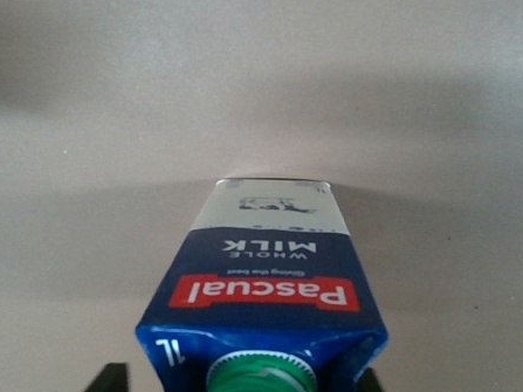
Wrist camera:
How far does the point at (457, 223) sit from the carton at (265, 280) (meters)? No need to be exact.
0.20 meters.
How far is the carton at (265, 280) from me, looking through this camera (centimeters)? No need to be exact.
15 centimeters.
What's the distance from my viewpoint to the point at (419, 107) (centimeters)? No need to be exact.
29 centimeters.
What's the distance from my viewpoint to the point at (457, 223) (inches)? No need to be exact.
12 inches.
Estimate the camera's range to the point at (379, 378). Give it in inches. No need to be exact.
13 inches.
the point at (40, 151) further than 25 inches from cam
No.
